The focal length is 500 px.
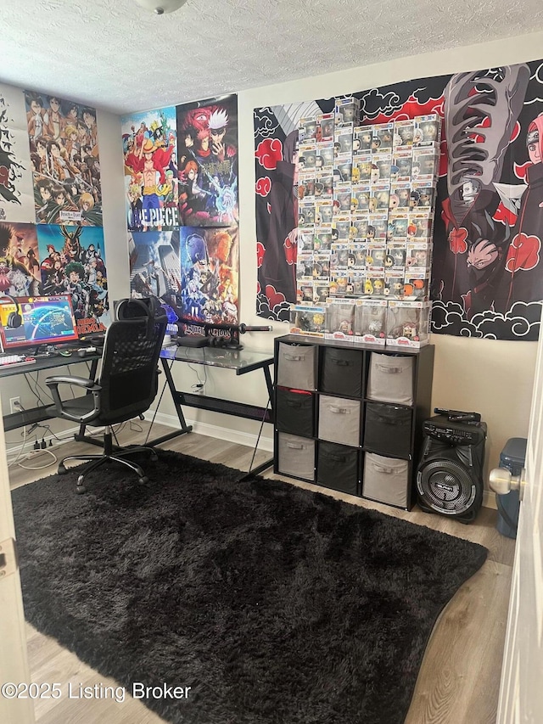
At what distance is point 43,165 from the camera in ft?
12.1

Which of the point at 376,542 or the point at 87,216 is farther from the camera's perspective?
the point at 87,216

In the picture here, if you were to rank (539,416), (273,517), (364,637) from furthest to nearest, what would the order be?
(273,517) > (364,637) > (539,416)

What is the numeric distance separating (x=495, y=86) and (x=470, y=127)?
0.22 m

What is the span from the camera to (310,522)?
2.78 m

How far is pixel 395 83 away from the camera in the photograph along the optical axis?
2.96 m

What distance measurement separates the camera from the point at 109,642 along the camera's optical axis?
1.92 meters

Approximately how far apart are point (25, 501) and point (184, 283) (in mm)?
1991

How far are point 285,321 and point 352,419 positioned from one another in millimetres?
944

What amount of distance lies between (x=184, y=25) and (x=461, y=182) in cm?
168

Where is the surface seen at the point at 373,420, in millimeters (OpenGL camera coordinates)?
(612, -350, -2998)

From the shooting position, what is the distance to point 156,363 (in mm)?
3402

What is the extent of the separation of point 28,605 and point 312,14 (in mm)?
2954

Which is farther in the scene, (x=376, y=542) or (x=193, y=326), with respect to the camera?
(x=193, y=326)

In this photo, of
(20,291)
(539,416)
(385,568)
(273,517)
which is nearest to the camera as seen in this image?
(539,416)

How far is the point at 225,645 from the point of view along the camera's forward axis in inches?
75.0

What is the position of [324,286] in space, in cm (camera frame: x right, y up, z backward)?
(35, 50, -333)

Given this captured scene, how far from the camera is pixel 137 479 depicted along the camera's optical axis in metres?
3.29

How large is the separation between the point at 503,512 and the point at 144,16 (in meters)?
3.05

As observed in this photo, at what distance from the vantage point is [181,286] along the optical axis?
162 inches

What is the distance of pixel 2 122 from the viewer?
341cm

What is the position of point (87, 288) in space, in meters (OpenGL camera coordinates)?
(-1.51, 0.61, -4.11)

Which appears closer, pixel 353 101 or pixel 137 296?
pixel 353 101
